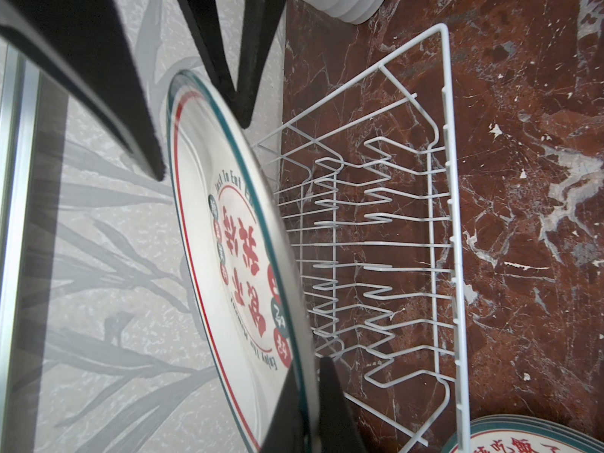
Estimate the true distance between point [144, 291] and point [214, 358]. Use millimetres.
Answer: approx 309 millimetres
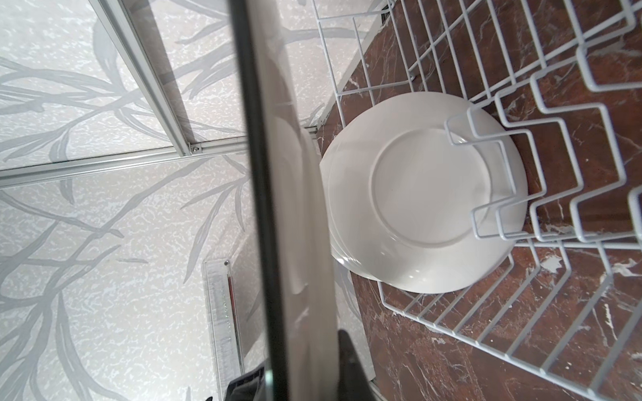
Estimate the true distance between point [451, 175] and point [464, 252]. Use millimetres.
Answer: approx 67 millimetres
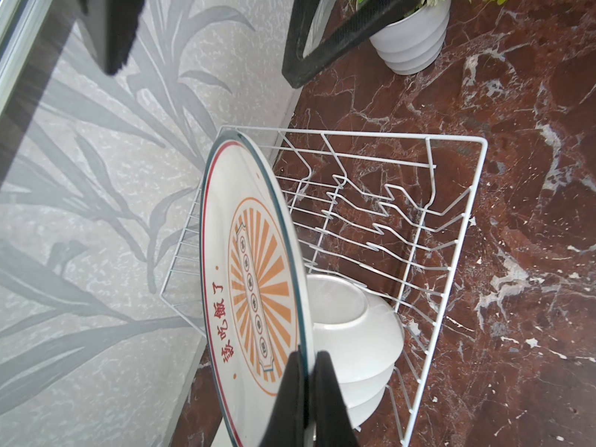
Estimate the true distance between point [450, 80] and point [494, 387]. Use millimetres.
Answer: approx 406 millimetres
